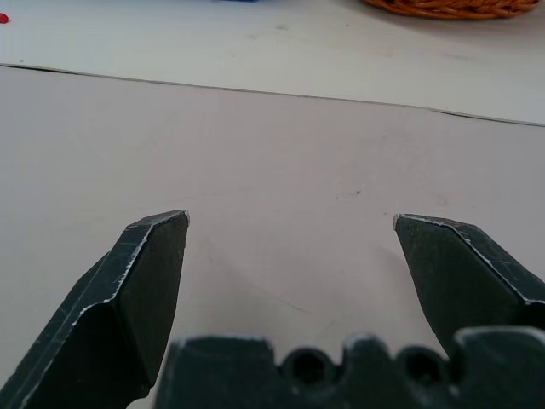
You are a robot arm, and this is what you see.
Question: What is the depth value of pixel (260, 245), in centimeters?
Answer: 13.4 cm

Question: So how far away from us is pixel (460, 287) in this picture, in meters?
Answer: 0.072 m

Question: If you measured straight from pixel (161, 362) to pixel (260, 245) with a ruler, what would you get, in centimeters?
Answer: 6.7 cm

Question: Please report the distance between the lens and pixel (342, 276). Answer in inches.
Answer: 4.9 in

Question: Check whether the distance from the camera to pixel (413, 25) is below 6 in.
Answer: no

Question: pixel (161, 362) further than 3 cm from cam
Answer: yes

